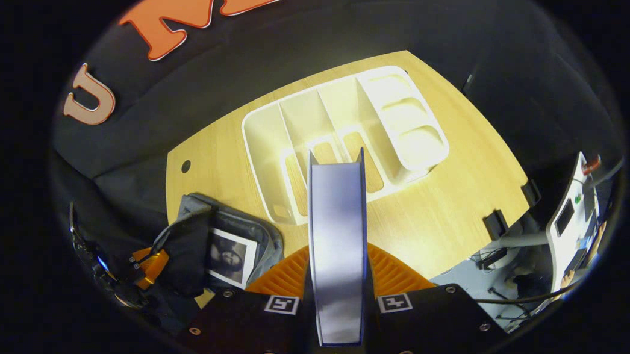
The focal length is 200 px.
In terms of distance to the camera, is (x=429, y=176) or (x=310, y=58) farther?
(x=310, y=58)

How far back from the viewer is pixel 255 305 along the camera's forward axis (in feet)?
0.21

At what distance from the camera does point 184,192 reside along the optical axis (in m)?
0.59

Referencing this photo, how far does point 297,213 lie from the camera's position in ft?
1.45

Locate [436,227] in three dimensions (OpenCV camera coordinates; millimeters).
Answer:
(256, 126, 340)

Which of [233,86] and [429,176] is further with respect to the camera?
[233,86]

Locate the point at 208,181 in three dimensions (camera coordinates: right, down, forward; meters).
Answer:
(-0.350, 0.020, 0.567)

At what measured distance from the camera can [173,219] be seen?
567 mm

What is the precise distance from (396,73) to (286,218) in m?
0.40

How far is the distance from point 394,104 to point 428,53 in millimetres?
527

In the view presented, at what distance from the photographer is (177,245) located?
0.31 metres

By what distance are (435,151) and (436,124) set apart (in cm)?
5.4

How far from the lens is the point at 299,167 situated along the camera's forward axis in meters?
0.46

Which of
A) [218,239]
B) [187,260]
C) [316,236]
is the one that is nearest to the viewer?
[316,236]

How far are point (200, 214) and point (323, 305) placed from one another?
39.1cm

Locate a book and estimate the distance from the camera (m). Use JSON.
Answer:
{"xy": [336, 247], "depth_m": 0.114}

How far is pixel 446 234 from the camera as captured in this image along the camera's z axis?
327 millimetres

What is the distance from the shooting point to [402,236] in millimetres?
358

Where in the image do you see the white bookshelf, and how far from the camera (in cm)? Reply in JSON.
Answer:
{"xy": [344, 127], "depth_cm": 47.5}
